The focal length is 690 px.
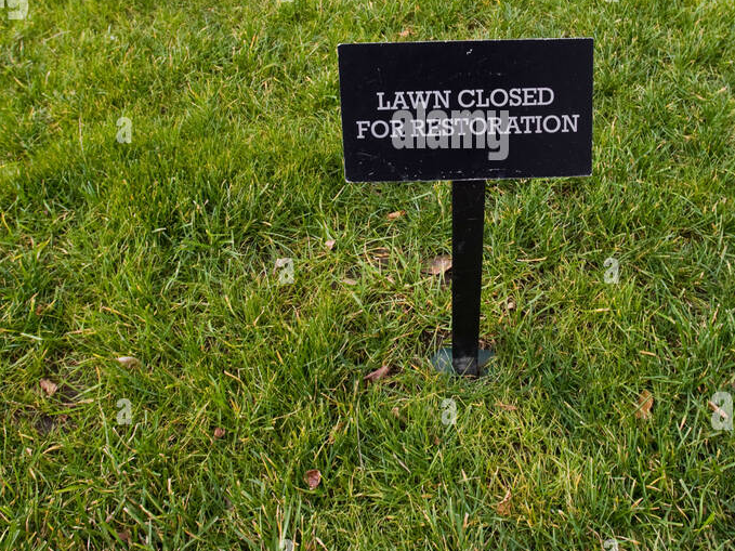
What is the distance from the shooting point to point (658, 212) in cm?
243

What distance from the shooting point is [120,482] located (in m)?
1.93

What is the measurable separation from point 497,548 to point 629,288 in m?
0.92

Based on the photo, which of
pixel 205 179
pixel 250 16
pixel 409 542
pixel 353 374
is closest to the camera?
pixel 409 542

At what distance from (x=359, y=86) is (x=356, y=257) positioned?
0.94 m

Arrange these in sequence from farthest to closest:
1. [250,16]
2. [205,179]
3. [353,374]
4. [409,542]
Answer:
[250,16] → [205,179] → [353,374] → [409,542]

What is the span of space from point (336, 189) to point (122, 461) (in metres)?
1.18

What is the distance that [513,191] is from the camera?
2.59m

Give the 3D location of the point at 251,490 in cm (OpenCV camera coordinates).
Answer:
(-28, 54, 189)

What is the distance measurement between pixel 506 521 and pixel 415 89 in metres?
1.09

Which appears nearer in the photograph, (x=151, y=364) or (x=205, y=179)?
(x=151, y=364)

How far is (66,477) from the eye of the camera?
1975mm

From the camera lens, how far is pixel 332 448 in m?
1.95

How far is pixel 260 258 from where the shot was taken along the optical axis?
2.49m

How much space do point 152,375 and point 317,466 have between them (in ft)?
1.87

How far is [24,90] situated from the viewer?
313 cm

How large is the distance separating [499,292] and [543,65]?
922mm

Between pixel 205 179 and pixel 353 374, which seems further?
pixel 205 179

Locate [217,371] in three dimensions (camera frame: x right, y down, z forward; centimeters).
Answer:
(-43, 27, 214)

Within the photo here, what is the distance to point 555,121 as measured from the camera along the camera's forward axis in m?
1.59

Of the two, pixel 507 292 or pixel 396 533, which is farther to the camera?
pixel 507 292

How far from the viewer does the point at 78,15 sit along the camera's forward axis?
11.5 feet

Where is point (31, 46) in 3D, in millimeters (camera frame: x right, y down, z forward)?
(-1586, -1108, 3384)
